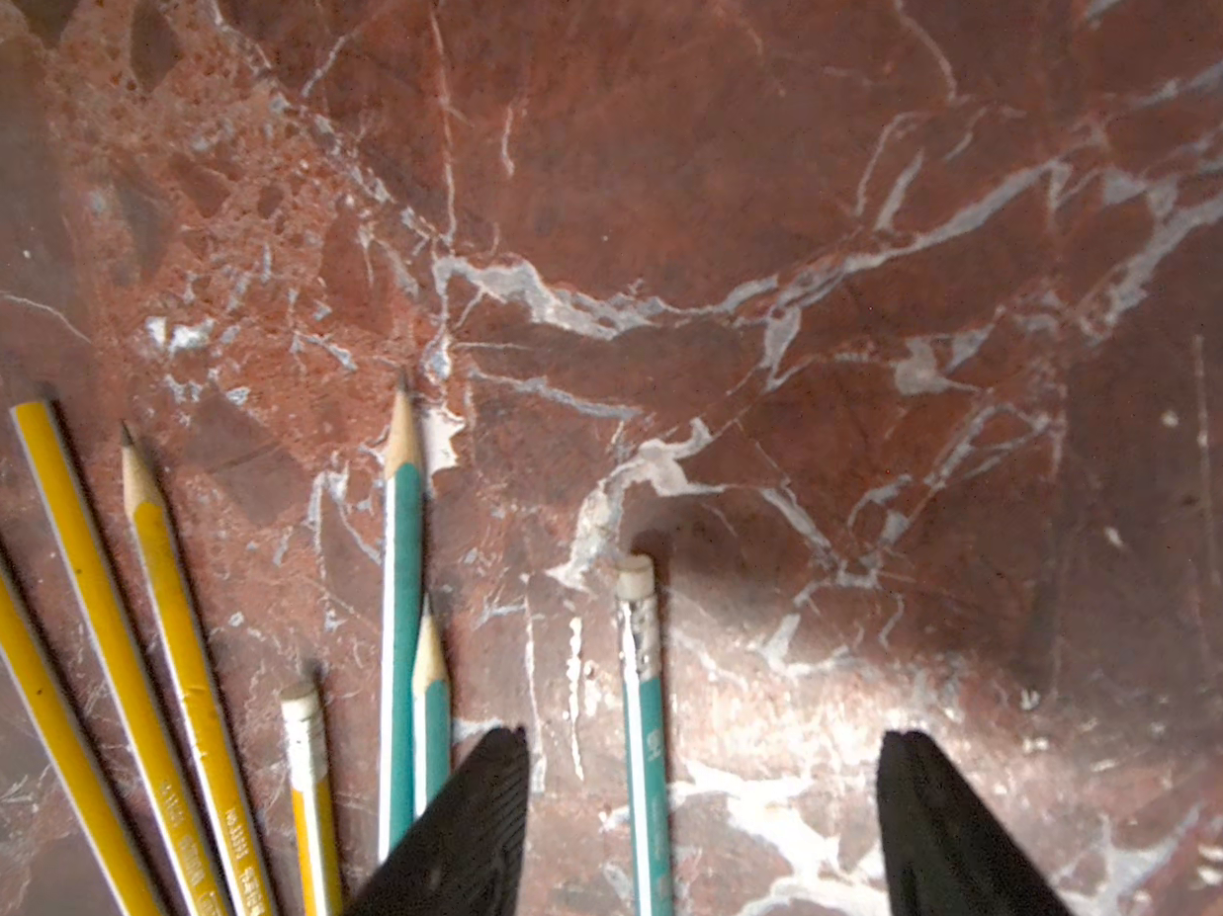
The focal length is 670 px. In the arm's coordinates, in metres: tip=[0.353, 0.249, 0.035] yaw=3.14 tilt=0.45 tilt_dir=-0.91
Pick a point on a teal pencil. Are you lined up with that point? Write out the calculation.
Teal pencil: pixel (648, 752)
Spot straight below the gripper: (749, 657)
Offset right in the picture: about -0.018 m
Offset up in the picture: about -0.019 m
Picture right, in the arm's axes = (cos(yaw), sin(yaw)) = (cos(3.14), sin(3.14)) = (-1.000, 0.002)
Picture up, in the arm's axes = (-sin(yaw), cos(yaw)) = (-0.002, -1.000)
Move = offset right * picture right + offset up * picture up = -0.018 * (-1.000, 0.002) + (-0.019) * (-0.002, -1.000) = (0.018, 0.019) m
Goal = tip + move = (0.353, 0.249) + (0.018, 0.019) = (0.371, 0.268) m
Length of the move = sqrt(0.018^2 + 0.019^2) = 0.026 m
Lined up (within 0.02 m)? 0.026 >= 0.02, so no
